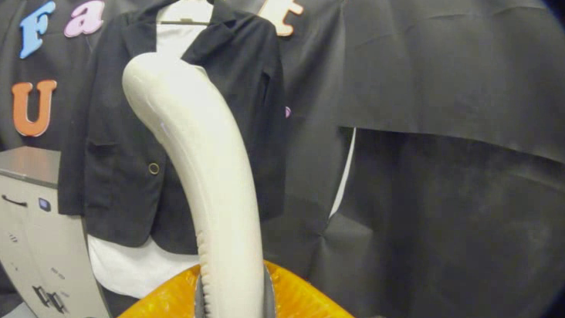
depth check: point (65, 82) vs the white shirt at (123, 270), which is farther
Point (65, 82)
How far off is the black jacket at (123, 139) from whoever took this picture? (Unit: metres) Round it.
0.41 metres
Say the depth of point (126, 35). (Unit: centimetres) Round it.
39 centimetres
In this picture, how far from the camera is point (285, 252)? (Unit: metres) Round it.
1.05 metres
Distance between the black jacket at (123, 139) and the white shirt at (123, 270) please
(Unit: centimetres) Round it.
33 centimetres
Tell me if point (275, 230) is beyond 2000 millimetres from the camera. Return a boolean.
False
